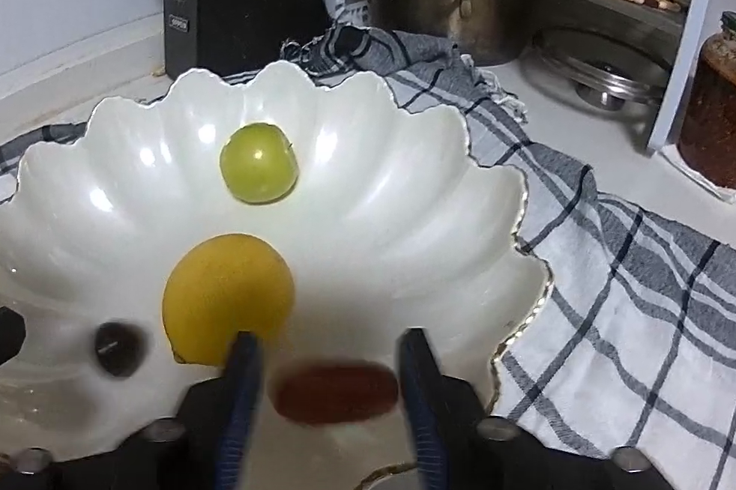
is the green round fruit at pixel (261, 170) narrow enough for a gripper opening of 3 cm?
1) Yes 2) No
2
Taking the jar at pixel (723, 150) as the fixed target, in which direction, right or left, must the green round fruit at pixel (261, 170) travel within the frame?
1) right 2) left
1
